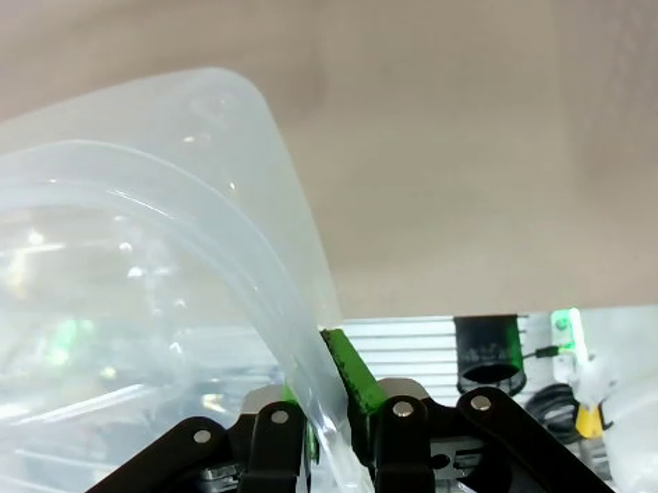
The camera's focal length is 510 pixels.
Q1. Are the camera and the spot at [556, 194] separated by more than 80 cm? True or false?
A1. false

